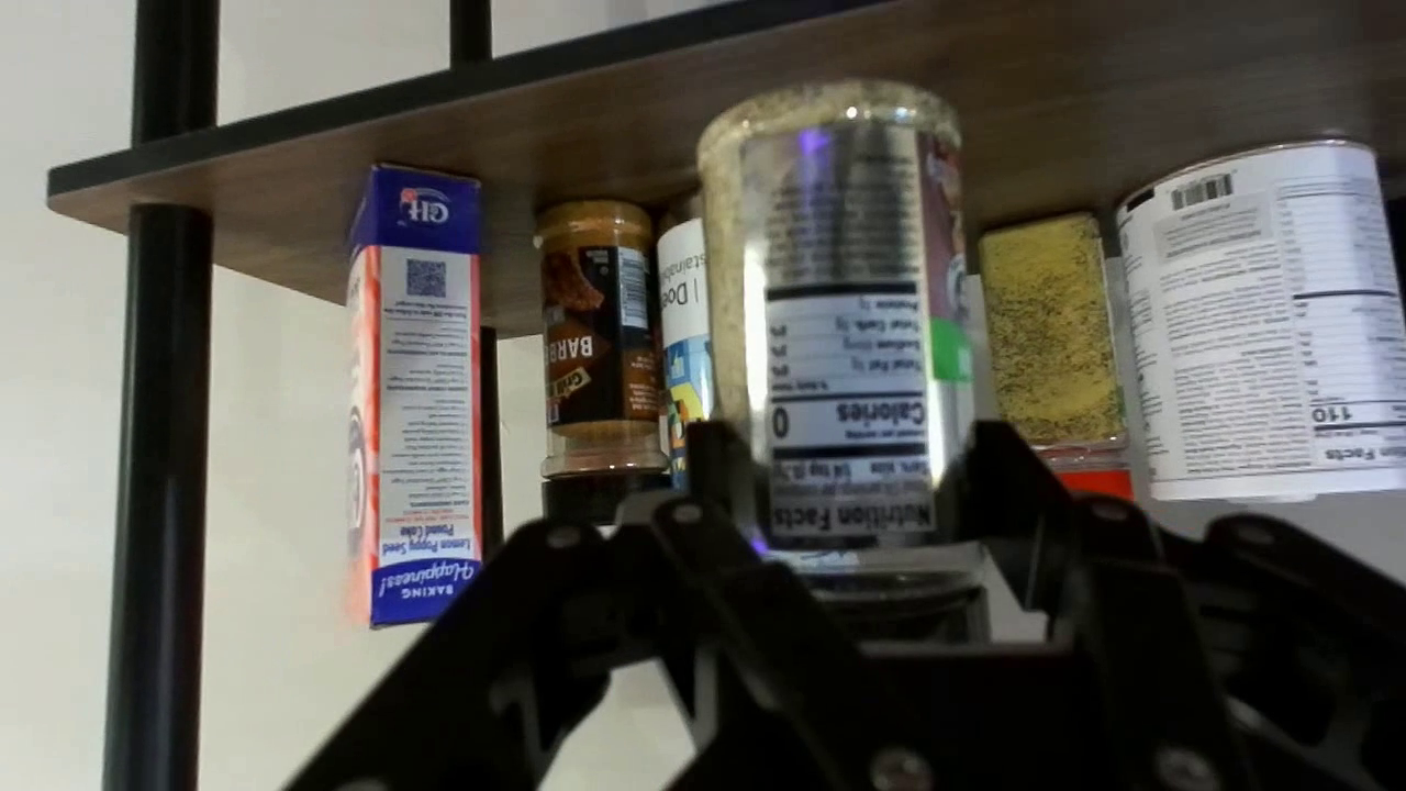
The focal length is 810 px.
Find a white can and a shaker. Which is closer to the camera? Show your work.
White can: at (1263, 320), depth ~ 29.5 cm
Shaker: at (846, 329), depth ~ 14.4 cm
Comparison: 14.4 < 29.5
Answer: shaker
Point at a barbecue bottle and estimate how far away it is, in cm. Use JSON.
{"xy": [601, 341], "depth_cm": 33.6}
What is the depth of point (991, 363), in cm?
40.0
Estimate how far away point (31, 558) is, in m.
0.636
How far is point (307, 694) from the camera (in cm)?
69.9
